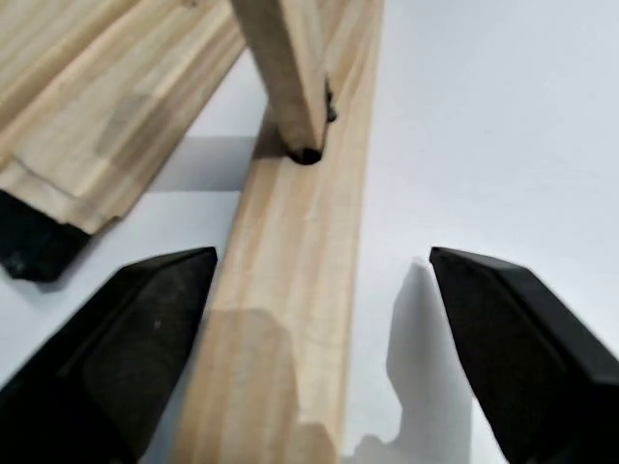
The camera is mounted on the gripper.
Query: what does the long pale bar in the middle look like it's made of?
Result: it looks like it's made of wood.
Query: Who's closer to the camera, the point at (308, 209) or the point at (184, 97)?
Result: point at (308, 209)
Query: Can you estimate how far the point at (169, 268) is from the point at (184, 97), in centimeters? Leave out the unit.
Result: 8.8
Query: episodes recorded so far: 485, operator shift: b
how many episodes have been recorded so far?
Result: 485 episodes have been recorded so far.
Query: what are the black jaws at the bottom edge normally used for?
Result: grabbing and holding things
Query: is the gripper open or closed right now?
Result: the gripper is open.
